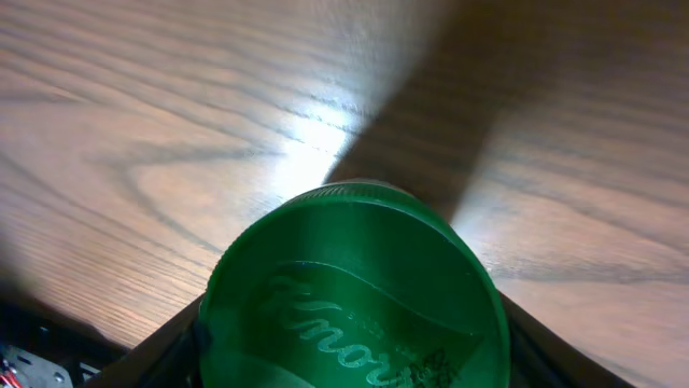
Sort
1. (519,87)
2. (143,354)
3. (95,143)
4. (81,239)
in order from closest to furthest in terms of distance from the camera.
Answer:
(143,354) < (519,87) < (95,143) < (81,239)

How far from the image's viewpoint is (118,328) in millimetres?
264

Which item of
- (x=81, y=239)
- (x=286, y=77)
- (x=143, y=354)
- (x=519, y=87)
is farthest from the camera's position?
(x=81, y=239)

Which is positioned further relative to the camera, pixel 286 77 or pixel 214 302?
pixel 286 77

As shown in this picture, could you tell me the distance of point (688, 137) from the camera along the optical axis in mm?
114

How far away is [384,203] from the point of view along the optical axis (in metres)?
0.068

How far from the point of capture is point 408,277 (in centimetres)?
6.9

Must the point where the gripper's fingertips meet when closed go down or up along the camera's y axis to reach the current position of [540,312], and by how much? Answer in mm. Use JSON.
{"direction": "down", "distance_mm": 19}

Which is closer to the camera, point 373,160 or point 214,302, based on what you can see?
point 214,302

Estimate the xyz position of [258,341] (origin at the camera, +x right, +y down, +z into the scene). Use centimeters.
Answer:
(-1.7, 3.1, 7.2)

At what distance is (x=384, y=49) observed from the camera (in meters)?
0.129

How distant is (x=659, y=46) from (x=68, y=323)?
1.309ft

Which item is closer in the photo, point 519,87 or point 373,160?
point 519,87

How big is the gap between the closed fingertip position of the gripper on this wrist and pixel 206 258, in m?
0.133

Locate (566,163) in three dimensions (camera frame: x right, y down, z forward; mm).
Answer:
(83, -11, 127)

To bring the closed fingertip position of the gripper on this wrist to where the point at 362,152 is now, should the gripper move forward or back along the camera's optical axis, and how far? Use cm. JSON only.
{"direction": "forward", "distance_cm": 5.4}

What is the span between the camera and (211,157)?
0.565 feet

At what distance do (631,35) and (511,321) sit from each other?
100 millimetres

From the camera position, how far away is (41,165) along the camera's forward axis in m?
0.211

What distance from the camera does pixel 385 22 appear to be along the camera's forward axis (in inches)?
4.93

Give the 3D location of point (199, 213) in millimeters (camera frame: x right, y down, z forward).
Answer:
(-77, 12, 190)

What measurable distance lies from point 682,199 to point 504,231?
0.191ft

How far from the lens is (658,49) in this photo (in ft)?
0.351

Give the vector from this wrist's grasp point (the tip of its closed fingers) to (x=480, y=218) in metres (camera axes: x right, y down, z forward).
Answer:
(0.058, -0.024, 0.050)

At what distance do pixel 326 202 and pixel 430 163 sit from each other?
8.3 cm

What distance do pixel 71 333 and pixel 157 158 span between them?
0.212m
